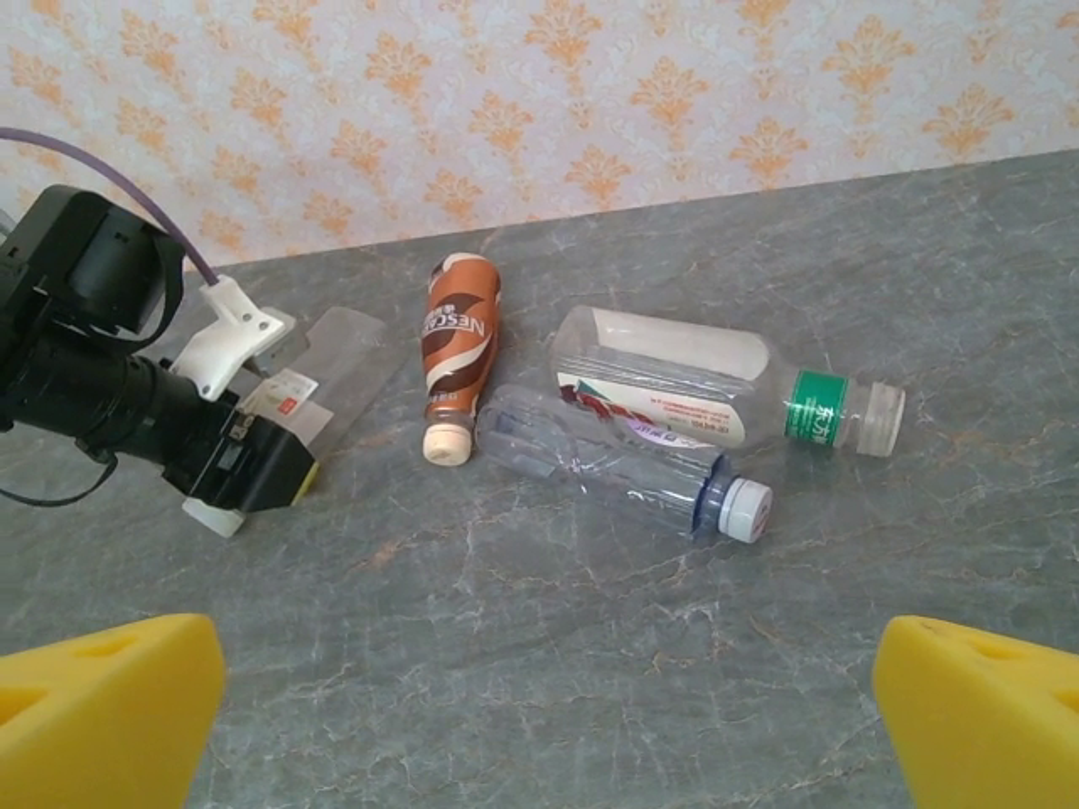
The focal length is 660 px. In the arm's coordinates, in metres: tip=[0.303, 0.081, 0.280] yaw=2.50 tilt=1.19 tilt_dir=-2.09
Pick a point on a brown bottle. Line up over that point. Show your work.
Brown bottle: at (459, 346)
Spot straight below the gripper: below the image
Error right in the image ≈ -0.129 m
Error up in the image ≈ 0.304 m
Image right, in the arm's axes = (cos(yaw), sin(yaw)) = (cos(2.50), sin(2.50)) = (-0.801, 0.598)
Image up, in the arm's axes = (-sin(yaw), cos(yaw)) = (-0.598, -0.801)
Move = error right · image right + error up · image up = -0.129 · (-0.801, 0.598) + 0.304 · (-0.598, -0.801) = (-0.078, -0.321) m
Target = tip + move = (0.303, 0.081) + (-0.078, -0.321) = (0.225, -0.240) m
Length of the move = √((-0.078)² + (-0.321)²) = 0.330 m
Already lined up (within 0.02 m)? 0.330 ≥ 0.02, so no
